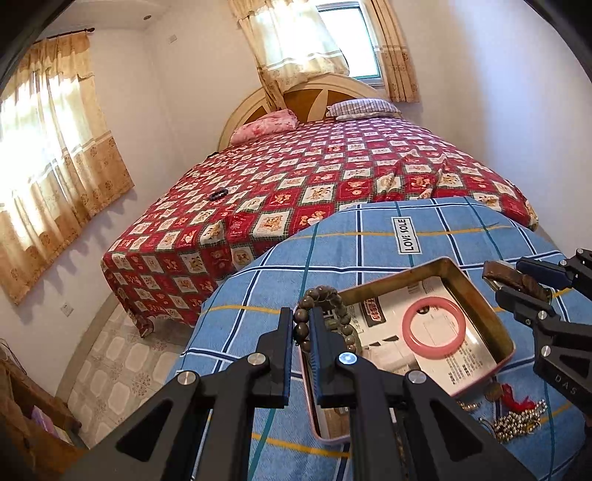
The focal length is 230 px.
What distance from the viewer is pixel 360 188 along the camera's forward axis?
0.523 m

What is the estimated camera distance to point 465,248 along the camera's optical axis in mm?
287

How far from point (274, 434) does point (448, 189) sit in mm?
568

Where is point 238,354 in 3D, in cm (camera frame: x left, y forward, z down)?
(7.2, 24.7, 11.9)

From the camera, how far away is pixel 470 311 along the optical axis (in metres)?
0.207

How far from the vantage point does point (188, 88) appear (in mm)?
1846

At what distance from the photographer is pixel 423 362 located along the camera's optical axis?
0.194m

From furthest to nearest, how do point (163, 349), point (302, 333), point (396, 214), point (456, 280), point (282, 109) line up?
point (282, 109) > point (163, 349) > point (396, 214) > point (456, 280) > point (302, 333)

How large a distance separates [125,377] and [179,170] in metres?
2.253

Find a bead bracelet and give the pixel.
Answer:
(322, 296)

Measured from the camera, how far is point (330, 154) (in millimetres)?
873

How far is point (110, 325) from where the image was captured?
4.143ft

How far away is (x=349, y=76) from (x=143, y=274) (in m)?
2.357

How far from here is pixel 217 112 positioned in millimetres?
2023

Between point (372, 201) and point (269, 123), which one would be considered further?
point (269, 123)

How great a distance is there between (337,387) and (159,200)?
1.382m

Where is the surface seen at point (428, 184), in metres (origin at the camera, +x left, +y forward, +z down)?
(-0.308, 0.459, -0.166)

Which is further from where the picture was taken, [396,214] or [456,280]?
[396,214]
